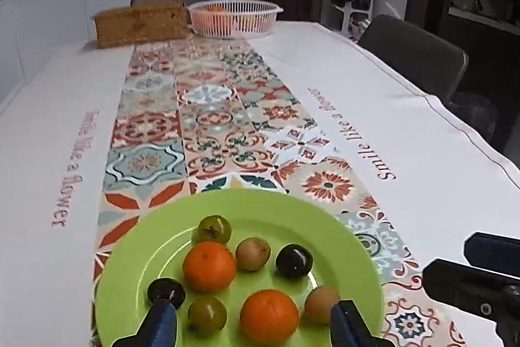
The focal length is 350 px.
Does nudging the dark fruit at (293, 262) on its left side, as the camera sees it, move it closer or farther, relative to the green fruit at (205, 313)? farther
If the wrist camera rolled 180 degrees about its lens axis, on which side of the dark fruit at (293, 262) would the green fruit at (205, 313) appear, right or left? right
